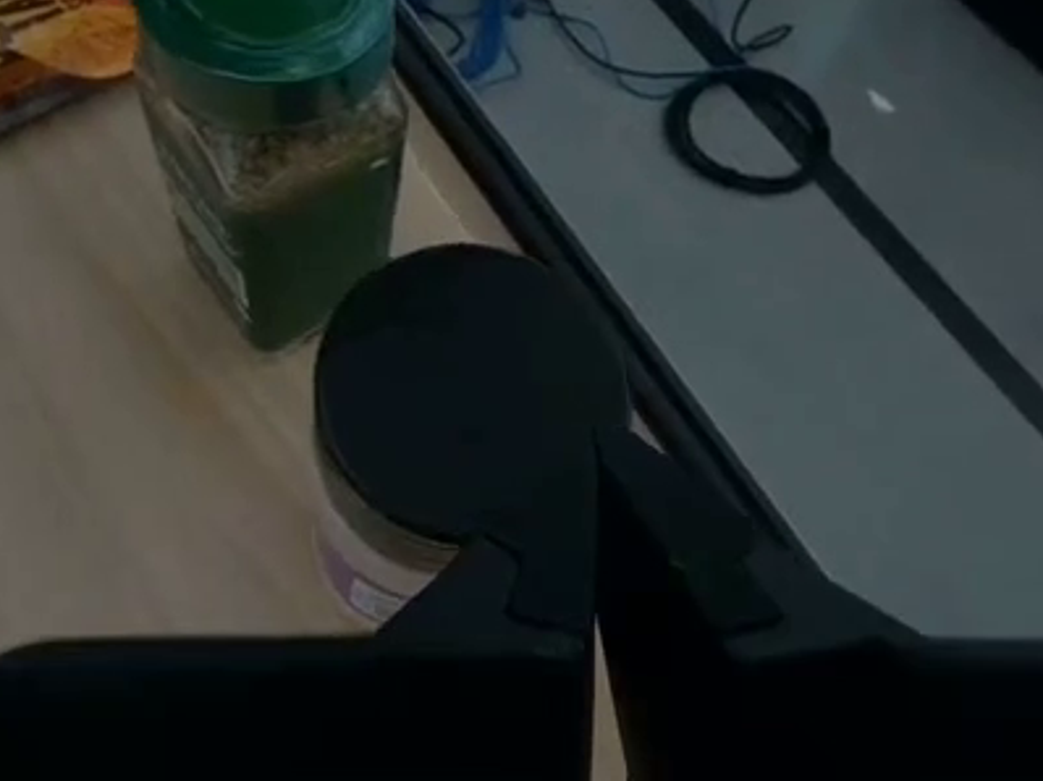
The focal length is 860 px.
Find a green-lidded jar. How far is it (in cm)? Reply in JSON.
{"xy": [271, 114], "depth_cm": 15.4}
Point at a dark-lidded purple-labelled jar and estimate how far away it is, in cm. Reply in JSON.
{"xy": [446, 454], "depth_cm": 11.6}
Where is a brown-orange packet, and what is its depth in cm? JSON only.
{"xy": [6, 9], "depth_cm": 24.8}
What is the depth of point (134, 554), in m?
0.202
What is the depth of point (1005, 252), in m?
1.545
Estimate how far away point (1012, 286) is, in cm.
151.6
